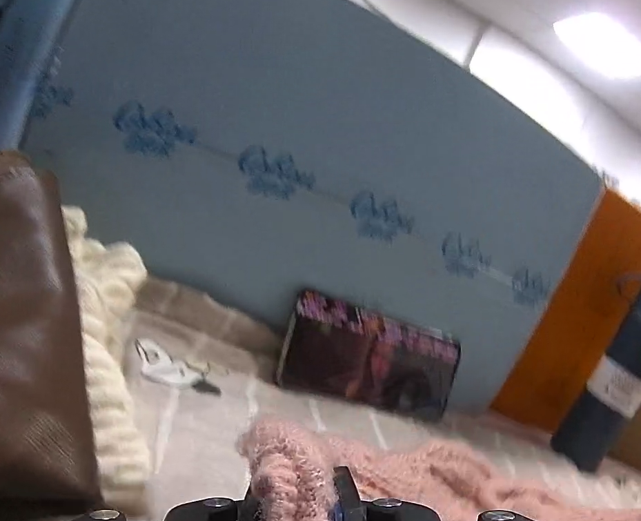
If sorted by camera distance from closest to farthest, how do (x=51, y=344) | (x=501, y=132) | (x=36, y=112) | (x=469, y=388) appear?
(x=51, y=344), (x=36, y=112), (x=501, y=132), (x=469, y=388)

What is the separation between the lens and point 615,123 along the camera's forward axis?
410.8 centimetres

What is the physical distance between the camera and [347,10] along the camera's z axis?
0.328m

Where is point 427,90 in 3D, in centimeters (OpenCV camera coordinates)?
(7.8, -12.7, 36.3)

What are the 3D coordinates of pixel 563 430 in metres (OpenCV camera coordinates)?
(0.265, 0.173, 0.494)

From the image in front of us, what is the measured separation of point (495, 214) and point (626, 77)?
3.973 metres

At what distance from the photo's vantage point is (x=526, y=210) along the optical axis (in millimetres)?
424

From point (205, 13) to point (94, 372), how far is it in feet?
0.764

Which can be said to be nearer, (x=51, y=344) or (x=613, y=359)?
(x=51, y=344)

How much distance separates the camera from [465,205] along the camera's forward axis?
402 millimetres

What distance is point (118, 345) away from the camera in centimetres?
25.3

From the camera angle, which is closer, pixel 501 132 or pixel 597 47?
pixel 501 132

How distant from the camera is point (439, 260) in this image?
1.342 feet

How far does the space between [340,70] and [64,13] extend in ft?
0.611

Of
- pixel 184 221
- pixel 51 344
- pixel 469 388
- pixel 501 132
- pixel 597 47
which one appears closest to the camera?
pixel 51 344

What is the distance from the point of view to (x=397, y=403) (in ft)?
1.313

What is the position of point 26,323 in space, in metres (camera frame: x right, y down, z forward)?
(-0.106, 0.019, 0.165)

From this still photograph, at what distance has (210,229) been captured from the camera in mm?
342

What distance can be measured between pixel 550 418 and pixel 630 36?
10.926 ft

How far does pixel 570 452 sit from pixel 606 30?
3434 millimetres

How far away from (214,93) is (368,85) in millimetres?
105

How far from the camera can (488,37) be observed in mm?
3836
